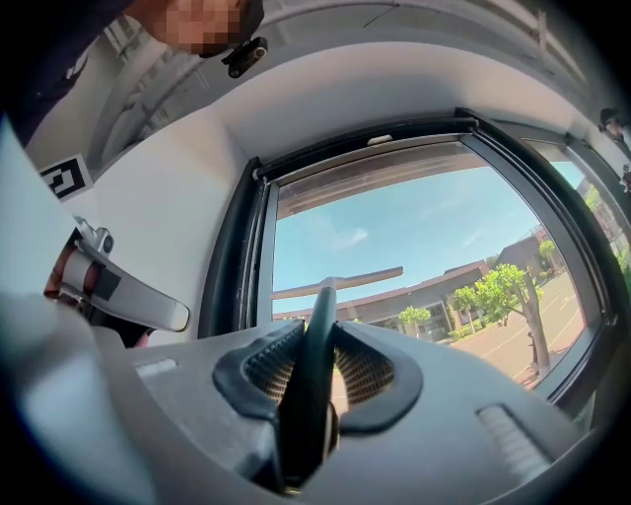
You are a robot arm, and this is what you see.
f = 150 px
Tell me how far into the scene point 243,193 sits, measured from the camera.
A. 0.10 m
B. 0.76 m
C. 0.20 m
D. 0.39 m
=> D
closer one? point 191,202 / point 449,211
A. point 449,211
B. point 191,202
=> B
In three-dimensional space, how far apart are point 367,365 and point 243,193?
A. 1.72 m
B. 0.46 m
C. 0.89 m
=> B
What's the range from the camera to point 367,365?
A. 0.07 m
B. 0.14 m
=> A
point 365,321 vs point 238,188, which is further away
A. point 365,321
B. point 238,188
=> B
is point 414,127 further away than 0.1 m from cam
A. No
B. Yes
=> B
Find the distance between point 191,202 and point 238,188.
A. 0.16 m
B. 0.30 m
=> A
